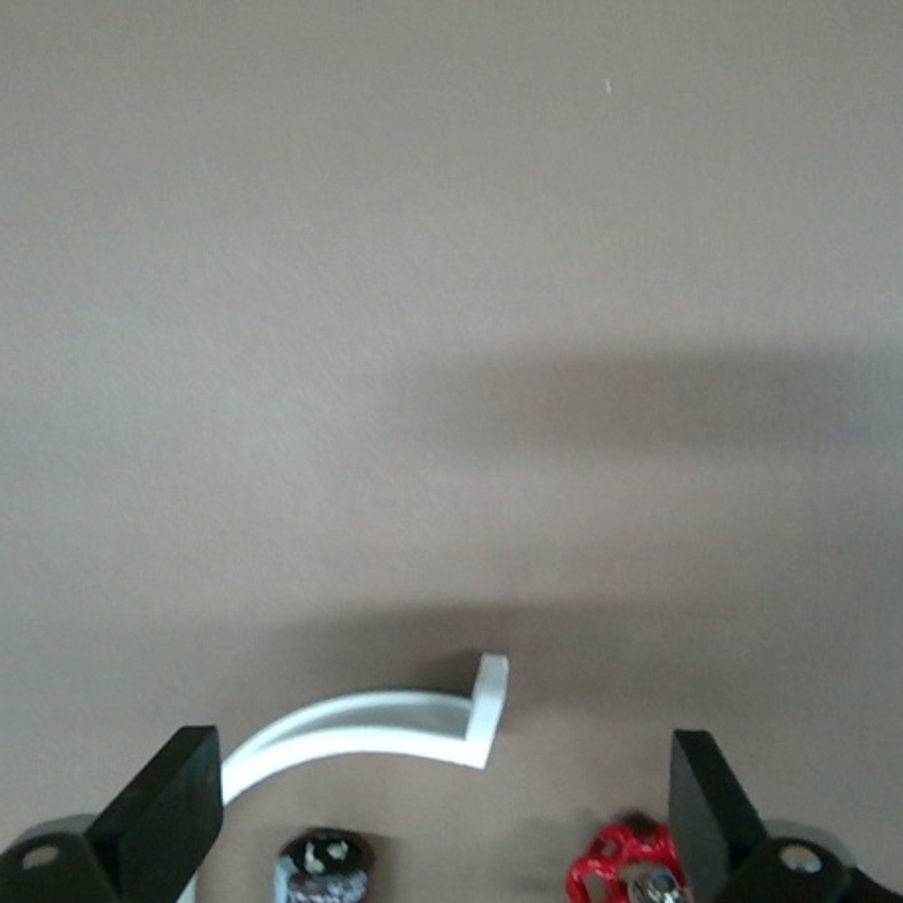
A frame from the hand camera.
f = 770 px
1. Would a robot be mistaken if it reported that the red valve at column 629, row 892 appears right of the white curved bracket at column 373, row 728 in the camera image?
no
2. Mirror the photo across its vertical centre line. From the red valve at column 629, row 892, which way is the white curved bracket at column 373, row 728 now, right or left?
right
